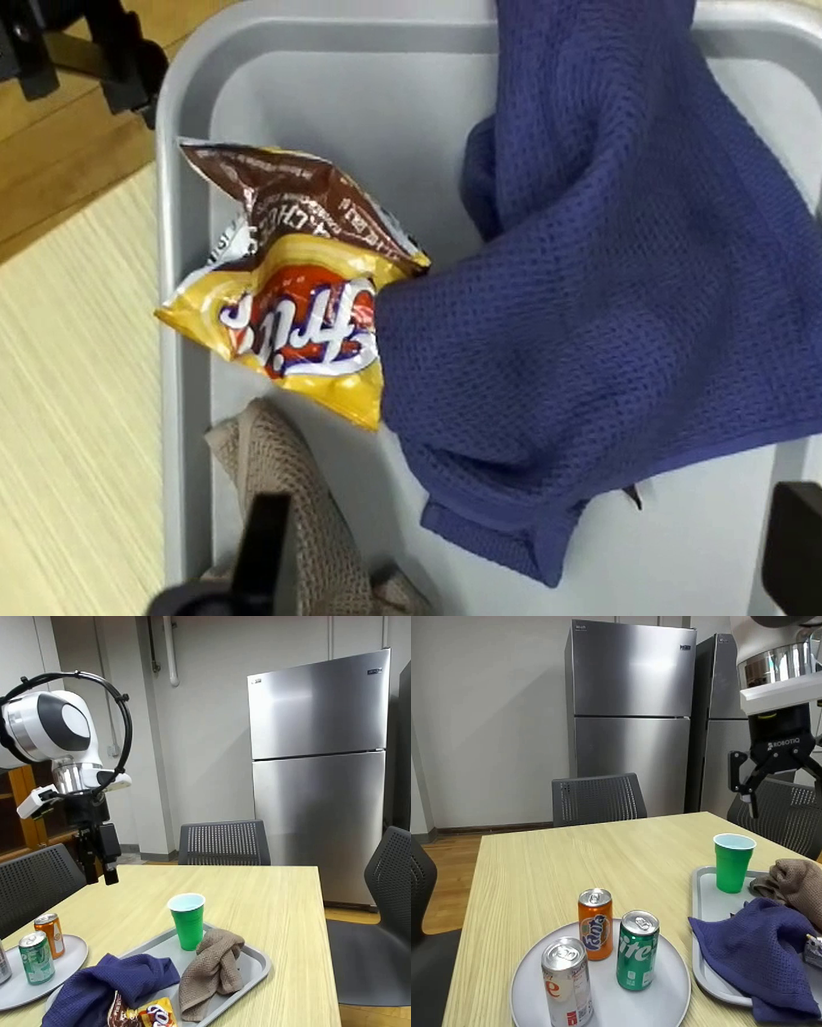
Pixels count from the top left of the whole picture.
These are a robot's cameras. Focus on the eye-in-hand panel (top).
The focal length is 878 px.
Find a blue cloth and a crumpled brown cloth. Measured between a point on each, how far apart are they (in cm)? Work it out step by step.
Blue cloth: at (613, 313), depth ≈ 33.6 cm
Crumpled brown cloth: at (317, 531), depth ≈ 39.0 cm
Difference in the image plane ≈ 14.7 cm
Depth difference = 39.0 − 33.6 = 5.4 cm
Distance = √(difference in the image plane² + depth difference²) = √(14.7² + 5.4²) = 15.7 cm
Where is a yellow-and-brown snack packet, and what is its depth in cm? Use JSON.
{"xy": [311, 319], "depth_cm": 39.8}
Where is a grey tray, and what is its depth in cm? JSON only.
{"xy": [685, 603], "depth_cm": 41.5}
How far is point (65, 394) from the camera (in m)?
0.46
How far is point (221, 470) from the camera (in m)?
0.45
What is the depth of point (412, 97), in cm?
38.5
